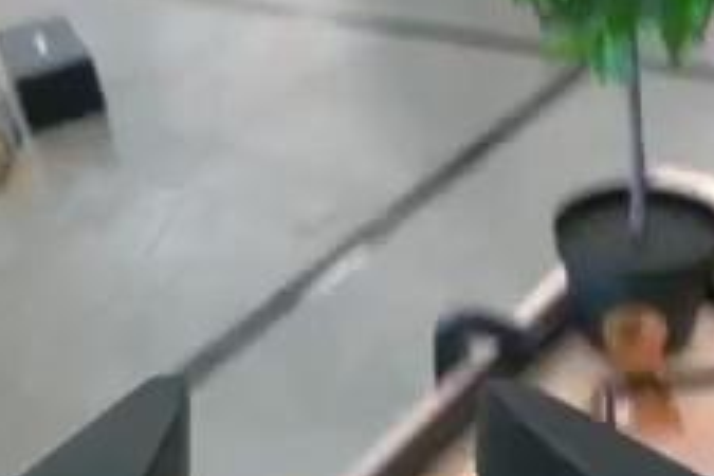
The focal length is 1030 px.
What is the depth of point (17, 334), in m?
2.449
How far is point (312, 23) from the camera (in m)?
3.848
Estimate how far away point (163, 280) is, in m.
2.549
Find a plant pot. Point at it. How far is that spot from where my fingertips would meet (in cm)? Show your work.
Where the fingertips would meet: pixel (339, 420), depth ≈ 11.0 cm
Plant pot: pixel (648, 268), depth ≈ 69.6 cm
Forward = object depth − fingertip depth = 69.6 − 11.0 = 58.6 cm
Right of the fingertips ≈ 26.5 cm
Down from the fingertips ≈ -0.1 cm
Straight-line distance = √(forward² + right² + down²) = √(58.6² + 26.5² + (-0.1)²) = 64.3 cm
